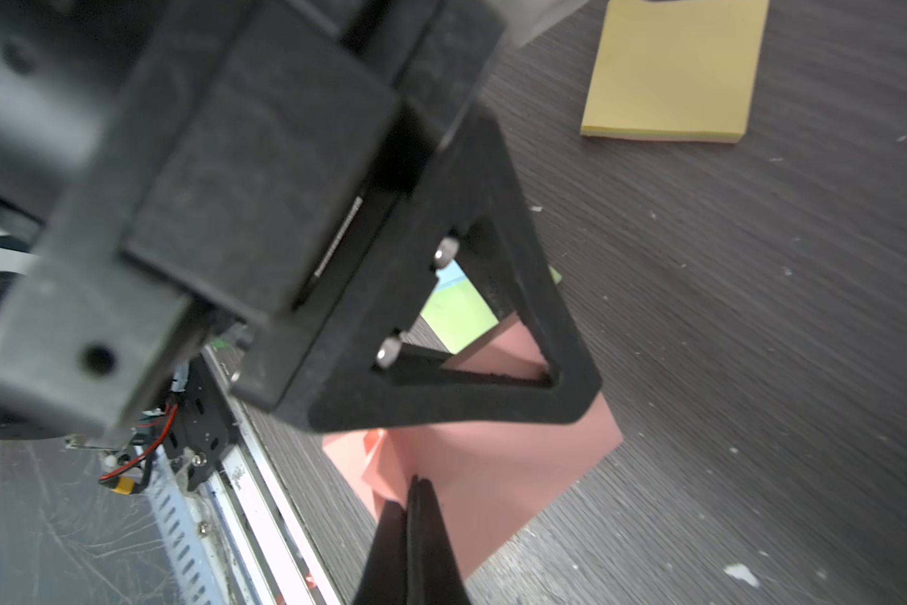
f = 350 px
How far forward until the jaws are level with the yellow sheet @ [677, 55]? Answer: about 161 millimetres
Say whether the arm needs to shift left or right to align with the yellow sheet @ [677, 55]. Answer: right
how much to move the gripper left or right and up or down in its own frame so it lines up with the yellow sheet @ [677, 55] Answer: right 141 millimetres, then up 115 millimetres
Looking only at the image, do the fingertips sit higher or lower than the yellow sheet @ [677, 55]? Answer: lower
